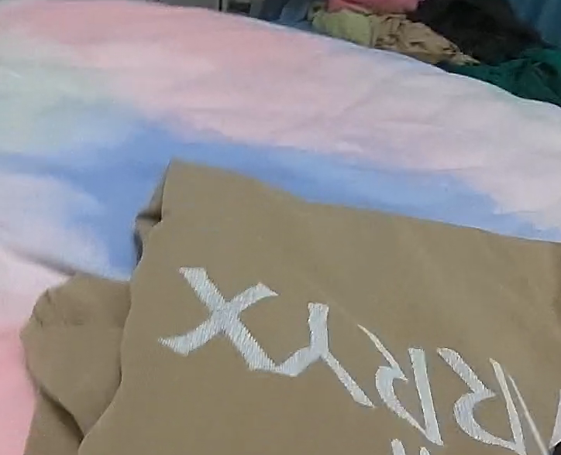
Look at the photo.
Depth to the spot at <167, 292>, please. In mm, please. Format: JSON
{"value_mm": 177}
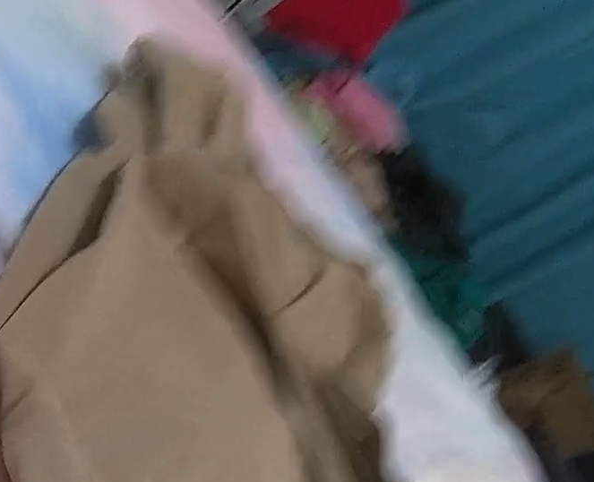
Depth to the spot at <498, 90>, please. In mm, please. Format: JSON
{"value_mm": 1726}
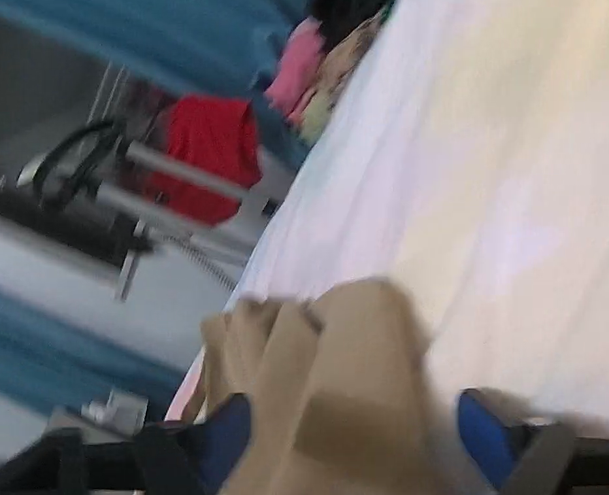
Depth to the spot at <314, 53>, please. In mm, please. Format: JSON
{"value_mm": 1185}
